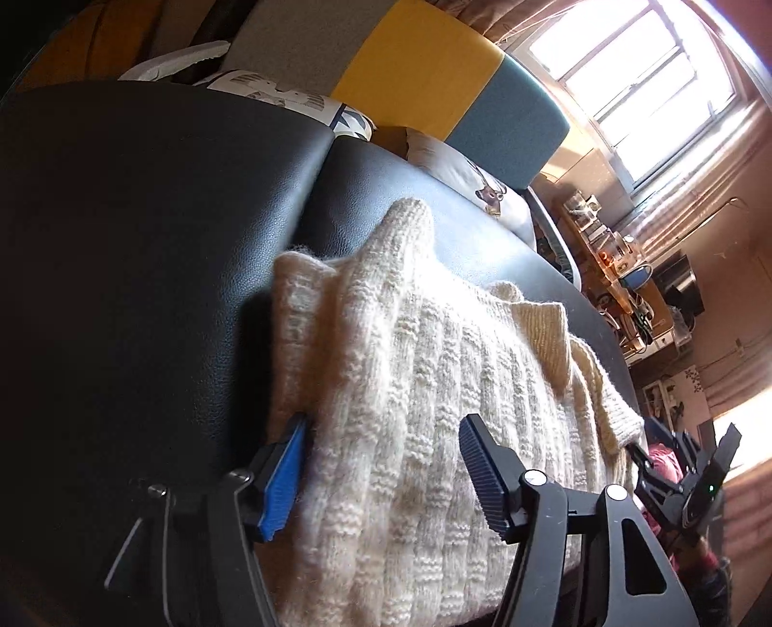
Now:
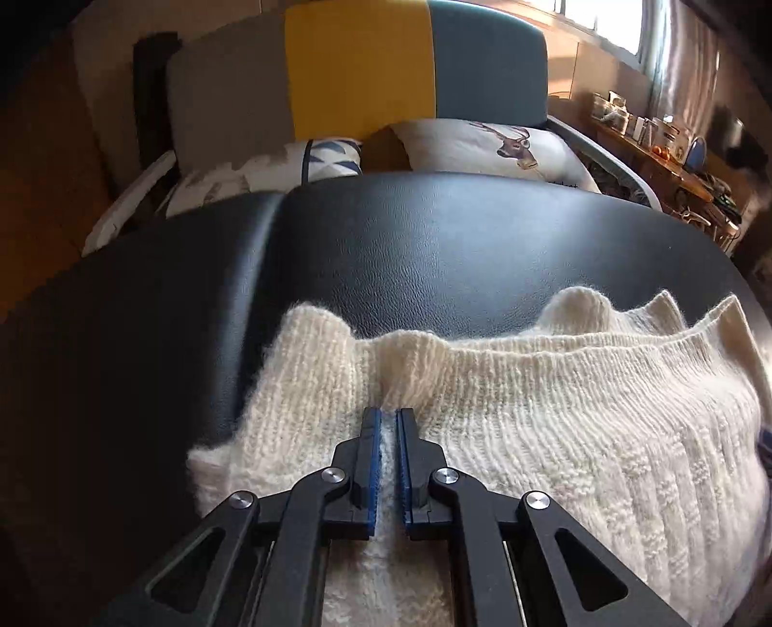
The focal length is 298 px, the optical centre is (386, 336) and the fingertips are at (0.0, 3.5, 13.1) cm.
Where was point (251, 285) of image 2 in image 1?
[302, 185]
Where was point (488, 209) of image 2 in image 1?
[465, 225]
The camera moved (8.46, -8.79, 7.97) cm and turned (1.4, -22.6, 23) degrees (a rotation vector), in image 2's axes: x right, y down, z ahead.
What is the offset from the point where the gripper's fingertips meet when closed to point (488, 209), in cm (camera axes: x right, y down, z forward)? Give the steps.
Match in image 1: (465, 225)
Lens distortion: too large to triangulate
Estimated depth ≈ 25.2 cm
Right of the camera ≈ 9.7 cm
Down from the camera ≈ -12.2 cm
Offset = (right, down, depth) - fingertips = (9.7, -12.2, 25.2) - (0.0, 3.5, 13.1) = (9.7, -15.7, 12.1) cm
Would the fingertips close on that exact spot? no
